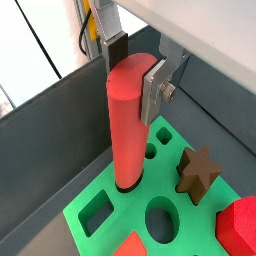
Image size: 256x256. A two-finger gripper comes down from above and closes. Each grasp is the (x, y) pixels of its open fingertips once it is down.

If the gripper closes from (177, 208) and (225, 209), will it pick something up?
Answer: No

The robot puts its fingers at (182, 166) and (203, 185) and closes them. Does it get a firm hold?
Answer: No

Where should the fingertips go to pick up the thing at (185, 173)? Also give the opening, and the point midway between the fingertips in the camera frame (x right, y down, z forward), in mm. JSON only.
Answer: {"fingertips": [[172, 157], [215, 196]], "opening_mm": 74, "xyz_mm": [106, 56, 243]}

